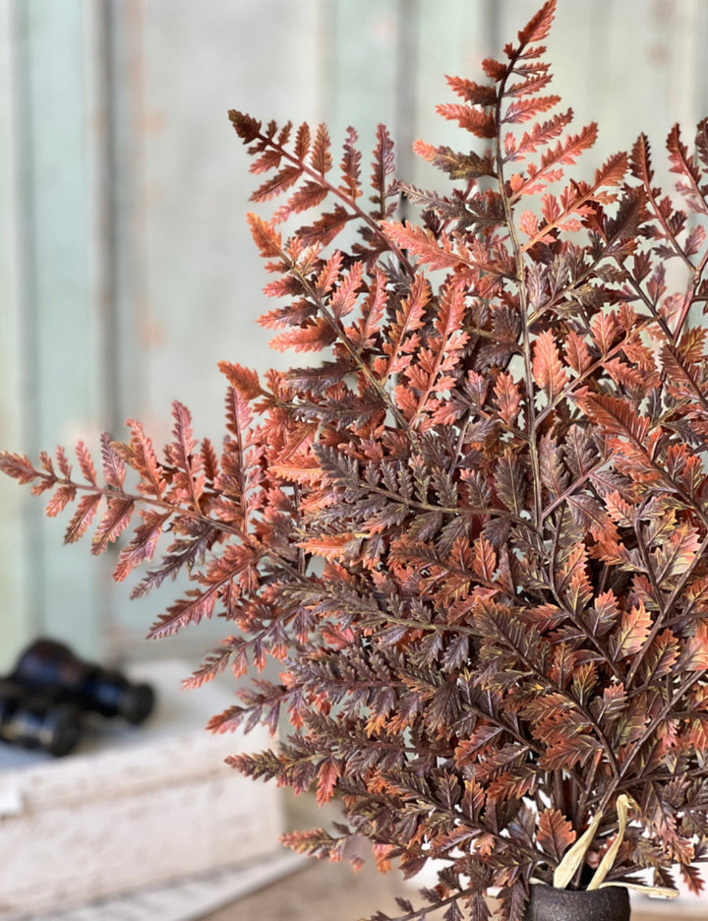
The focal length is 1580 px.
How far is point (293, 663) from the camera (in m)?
0.482
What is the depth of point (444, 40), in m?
1.183
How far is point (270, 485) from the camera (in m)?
0.489
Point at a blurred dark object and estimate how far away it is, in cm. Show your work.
Location: (82, 682)
Opposite edges: (19, 658), (151, 709)
Apparent size = sqrt((151 - 19)^2 + (709 - 658)^2) = 142 px
Real size: about 8.5 cm
Distance from the camera = focal length * real size / apparent size = 1580 * 8.5 / 142 = 94.6 cm
